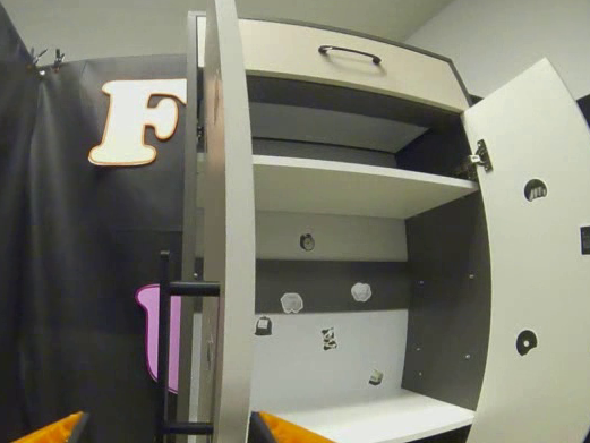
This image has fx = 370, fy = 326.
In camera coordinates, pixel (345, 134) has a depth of 76 centimeters.
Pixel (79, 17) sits 102 centimeters from the camera.
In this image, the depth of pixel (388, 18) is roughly 189 centimeters.
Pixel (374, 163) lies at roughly 85 centimeters from the camera.
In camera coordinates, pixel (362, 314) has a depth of 78 centimeters.
